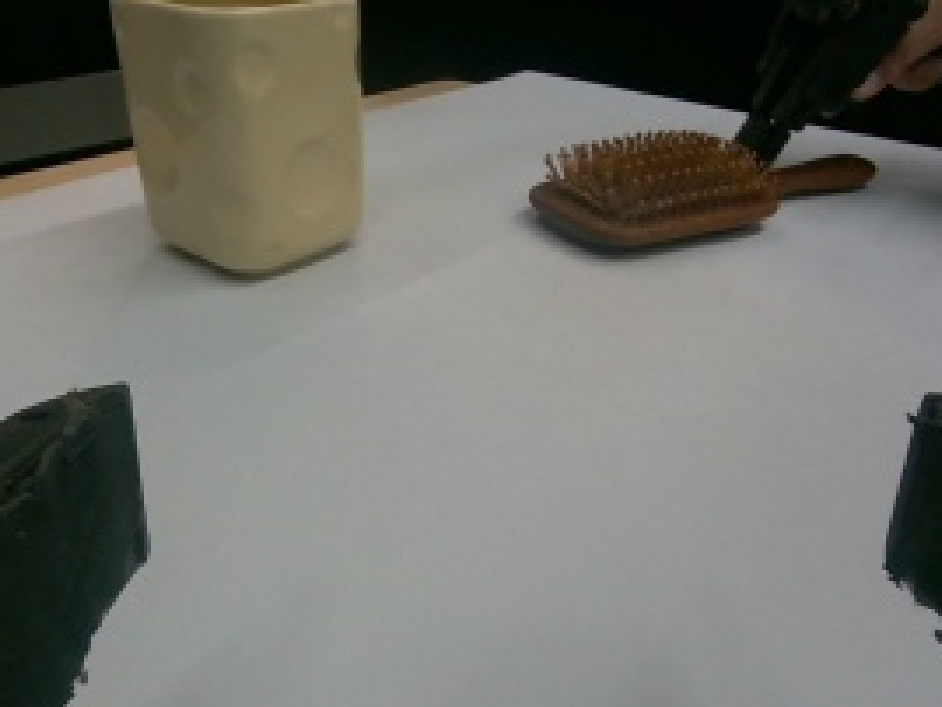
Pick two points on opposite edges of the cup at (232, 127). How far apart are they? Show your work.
True span ≈ 9.6 cm
Endpoints: (134, 127), (358, 127)
Apparent span = 358 - 134 = 224 px
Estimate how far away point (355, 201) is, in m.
0.360
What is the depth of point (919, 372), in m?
0.295
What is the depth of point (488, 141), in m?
0.541
